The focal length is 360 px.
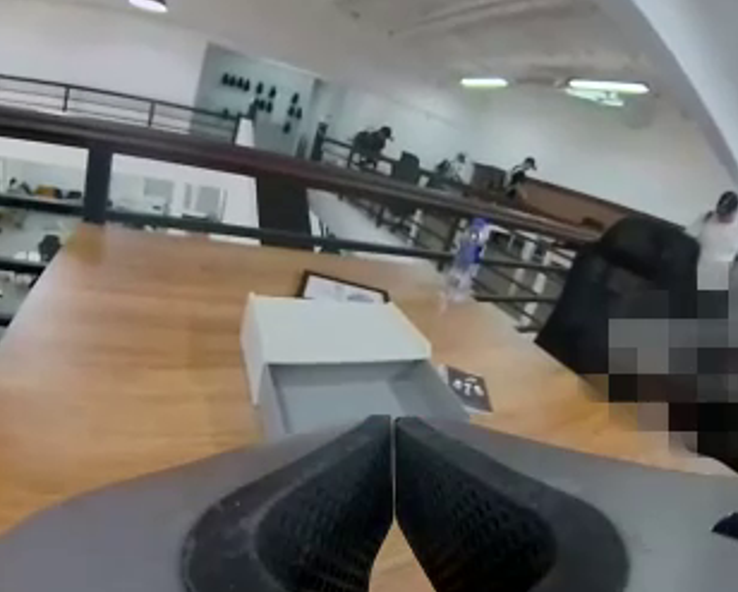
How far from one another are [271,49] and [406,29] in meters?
2.373

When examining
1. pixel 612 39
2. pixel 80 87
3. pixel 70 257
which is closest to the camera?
pixel 70 257

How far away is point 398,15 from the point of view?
502.4cm

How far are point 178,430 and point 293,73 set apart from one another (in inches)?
252.25

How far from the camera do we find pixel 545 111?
203.89 inches

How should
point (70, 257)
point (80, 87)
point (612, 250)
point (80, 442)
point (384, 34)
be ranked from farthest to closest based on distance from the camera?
point (384, 34) > point (80, 87) > point (612, 250) > point (70, 257) > point (80, 442)

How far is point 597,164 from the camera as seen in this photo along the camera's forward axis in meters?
4.698

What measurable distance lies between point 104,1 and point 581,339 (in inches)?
273.39

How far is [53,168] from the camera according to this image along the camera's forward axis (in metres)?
3.855

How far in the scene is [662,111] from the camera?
12.677ft

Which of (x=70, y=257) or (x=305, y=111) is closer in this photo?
(x=70, y=257)

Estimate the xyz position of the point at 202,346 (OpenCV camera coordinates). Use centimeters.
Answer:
(-23.8, 7.7, 50.0)

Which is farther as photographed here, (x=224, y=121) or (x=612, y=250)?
(x=224, y=121)

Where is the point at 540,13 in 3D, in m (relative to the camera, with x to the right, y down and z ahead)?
(2.160, -3.475, 3.391)

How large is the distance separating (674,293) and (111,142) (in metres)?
1.556

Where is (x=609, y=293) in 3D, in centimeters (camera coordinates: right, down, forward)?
(77.0, 1.3, 103.5)

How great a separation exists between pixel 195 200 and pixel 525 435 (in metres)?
5.297

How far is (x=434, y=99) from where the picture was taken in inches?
245.01

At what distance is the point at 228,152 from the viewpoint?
2.856 feet

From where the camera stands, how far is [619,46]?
3292 mm

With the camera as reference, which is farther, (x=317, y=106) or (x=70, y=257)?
(x=317, y=106)

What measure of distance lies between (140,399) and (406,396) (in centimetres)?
34.5

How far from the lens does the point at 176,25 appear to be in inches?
170.37
